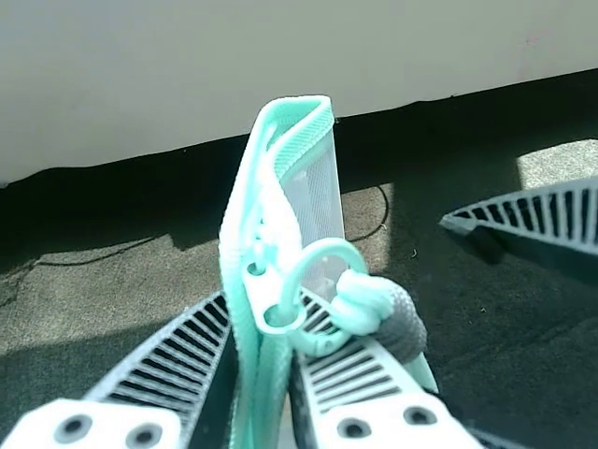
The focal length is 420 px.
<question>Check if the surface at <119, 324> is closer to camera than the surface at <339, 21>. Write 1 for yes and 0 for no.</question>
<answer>1</answer>
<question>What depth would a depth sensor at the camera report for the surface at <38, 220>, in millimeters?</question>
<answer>350 mm.</answer>
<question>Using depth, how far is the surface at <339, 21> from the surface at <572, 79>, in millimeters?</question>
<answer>263 mm.</answer>
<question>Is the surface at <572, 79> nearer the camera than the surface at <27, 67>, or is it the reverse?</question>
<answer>The surface at <27, 67>.</answer>
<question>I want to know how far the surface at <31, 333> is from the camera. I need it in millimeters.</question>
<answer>295 mm.</answer>
